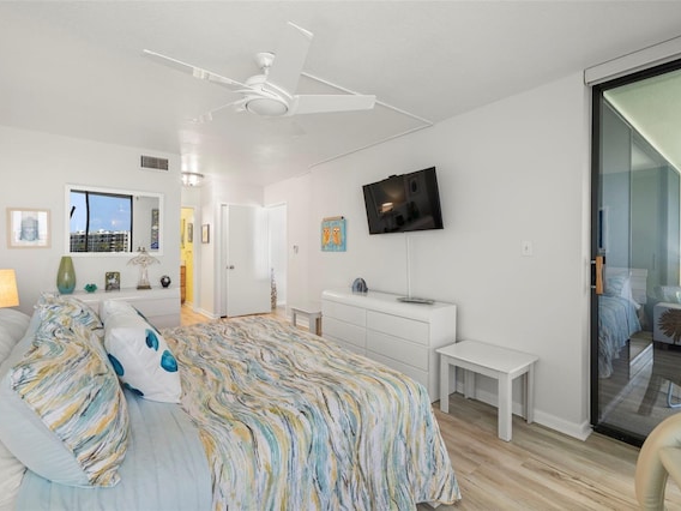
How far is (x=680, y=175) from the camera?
2.12 meters

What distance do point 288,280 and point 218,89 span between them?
3809 mm

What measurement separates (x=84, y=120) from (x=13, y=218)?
1.26m

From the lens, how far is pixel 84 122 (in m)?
3.20

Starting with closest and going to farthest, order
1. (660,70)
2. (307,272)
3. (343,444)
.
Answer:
(343,444)
(660,70)
(307,272)

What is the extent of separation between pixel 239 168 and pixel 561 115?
404 cm

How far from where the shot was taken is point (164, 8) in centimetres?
170

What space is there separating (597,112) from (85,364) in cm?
334

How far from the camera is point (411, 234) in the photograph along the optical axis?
359cm

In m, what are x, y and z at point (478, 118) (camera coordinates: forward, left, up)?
(2.95, -1.21, 1.20)

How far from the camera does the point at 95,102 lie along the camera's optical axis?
2749mm

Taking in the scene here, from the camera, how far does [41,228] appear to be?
136 inches

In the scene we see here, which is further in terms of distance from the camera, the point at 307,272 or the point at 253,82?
the point at 307,272

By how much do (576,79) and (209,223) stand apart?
18.6 ft

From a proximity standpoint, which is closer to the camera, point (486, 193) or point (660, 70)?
point (660, 70)

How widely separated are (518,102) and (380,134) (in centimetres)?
135

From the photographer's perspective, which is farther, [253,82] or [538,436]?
[538,436]

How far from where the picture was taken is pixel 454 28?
1.87m

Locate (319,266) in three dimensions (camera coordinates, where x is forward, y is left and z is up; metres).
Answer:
(4.96, 0.31, -0.17)

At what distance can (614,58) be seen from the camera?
7.26ft

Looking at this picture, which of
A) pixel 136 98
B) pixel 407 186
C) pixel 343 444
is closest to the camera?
pixel 343 444

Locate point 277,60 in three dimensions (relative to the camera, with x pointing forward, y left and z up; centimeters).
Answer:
(155, 29, 90)

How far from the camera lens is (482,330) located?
2.98m
